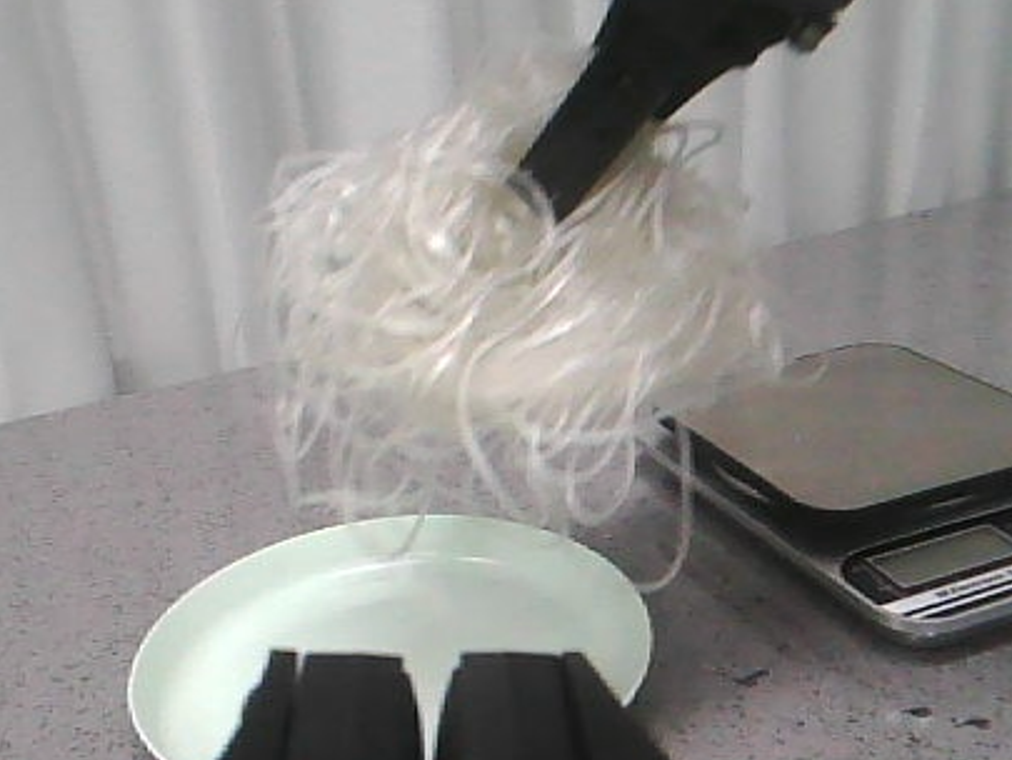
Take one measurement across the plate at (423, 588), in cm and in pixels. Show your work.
Actual span ≈ 18.4 cm
Opposite edges: (132, 674), (642, 604)
Span in the image = √((642 − 132)² + (674 − 604)²) = 515 px
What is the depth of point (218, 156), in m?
0.727
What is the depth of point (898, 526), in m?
0.460
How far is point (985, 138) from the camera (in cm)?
97.8
